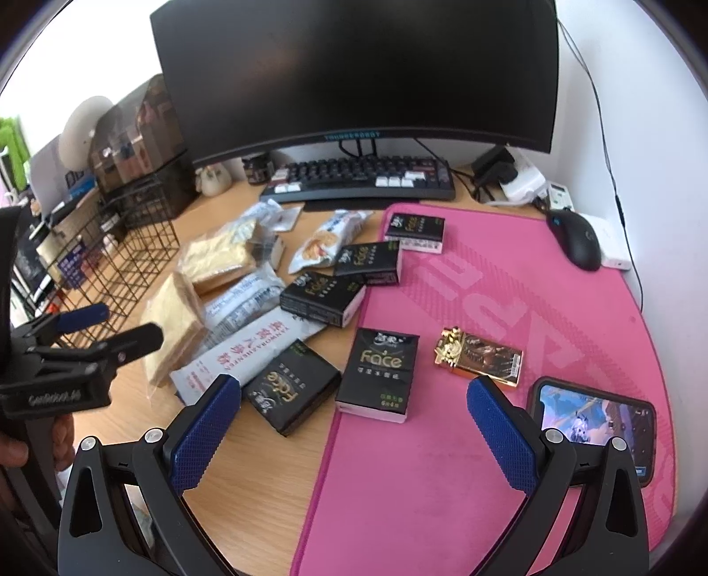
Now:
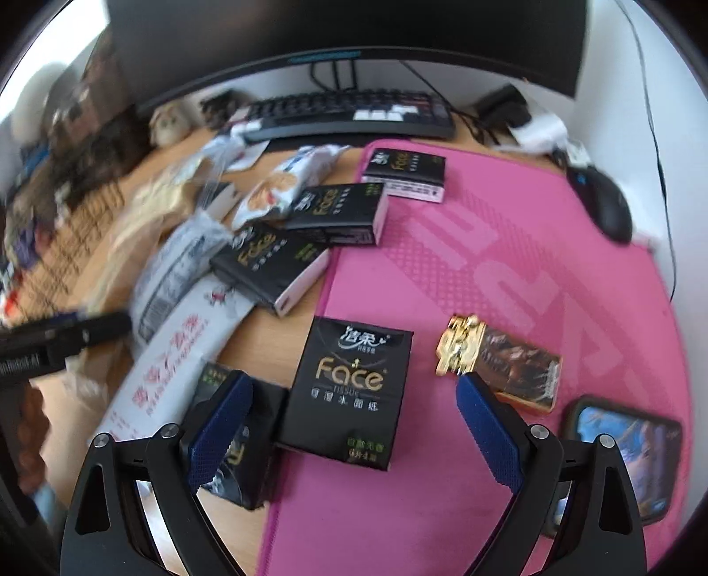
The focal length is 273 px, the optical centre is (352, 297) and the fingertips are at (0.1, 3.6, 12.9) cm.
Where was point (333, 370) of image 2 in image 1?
[371, 357]
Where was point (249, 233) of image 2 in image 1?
[307, 277]
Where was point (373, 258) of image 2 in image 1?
[394, 293]
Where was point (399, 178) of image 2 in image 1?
[410, 237]
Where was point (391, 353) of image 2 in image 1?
[406, 347]
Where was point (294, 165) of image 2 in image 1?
[335, 227]
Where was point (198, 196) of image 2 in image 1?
[260, 253]
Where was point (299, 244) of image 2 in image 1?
[347, 282]
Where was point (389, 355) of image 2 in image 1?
[405, 348]
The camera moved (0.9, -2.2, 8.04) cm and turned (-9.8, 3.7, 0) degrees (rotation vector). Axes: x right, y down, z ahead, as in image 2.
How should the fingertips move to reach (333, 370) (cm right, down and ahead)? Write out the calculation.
Match in image 1: (371, 357)
Lens distortion: small
Without the rotation = (371, 357) rotated by (9.8, -3.7, 0) degrees = (353, 309)
Shift in y = 309 - 370 = -61 px
Pixels from centre = 309 - 297 = 12 px
Depth = (focal length * move down - pixels from centre * move ahead) / shift = (273 * (-2.2) - 12 * 8.04) / (-61) = (-600.6 - 96.48) / (-61) = -697.08 / (-61) = 11.4 cm
Right of the camera = (x - centre x) * depth / focal length = (333 - 352) * 11.4 / 273 = -0.8 cm
Down from the camera = (y - centre y) * depth / focal length = (370 - 297) * 11.4 / 273 = 3.0 cm
From the fingertips = (right, down, depth) - fingertips = (-0.8, 3.0, 11.4) - (0.1, 3.6, 12.9) = (-0.9, -0.6, -1.5) cm
Between the fingers? yes
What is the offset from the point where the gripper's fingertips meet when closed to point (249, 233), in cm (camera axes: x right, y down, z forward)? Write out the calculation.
Match in image 1: (307, 277)
Lens distortion: too large to triangulate
Depth by eye ≈ 16.6 cm
Right of the camera ≈ -6.7 cm
Down from the camera ≈ -4.2 cm
From the fingertips = (right, down, depth) - fingertips = (-6.7, -4.2, 16.6) - (0.1, 3.6, 12.9) = (-6.8, -7.8, 3.7) cm
Between the fingers? no
